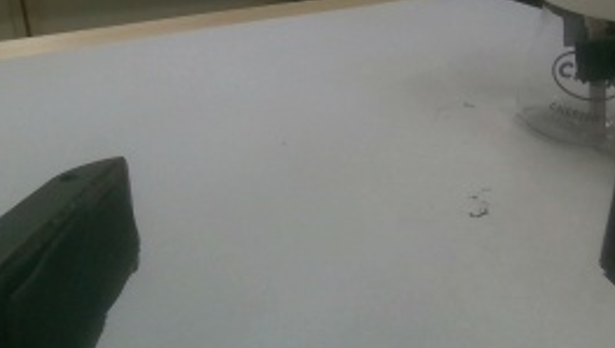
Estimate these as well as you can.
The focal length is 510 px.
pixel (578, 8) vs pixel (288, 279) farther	pixel (578, 8)
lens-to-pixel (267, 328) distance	0.19 meters
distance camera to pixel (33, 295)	0.07 meters
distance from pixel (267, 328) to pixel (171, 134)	0.15 meters
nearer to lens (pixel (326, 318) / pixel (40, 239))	pixel (40, 239)
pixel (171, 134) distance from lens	0.30 meters
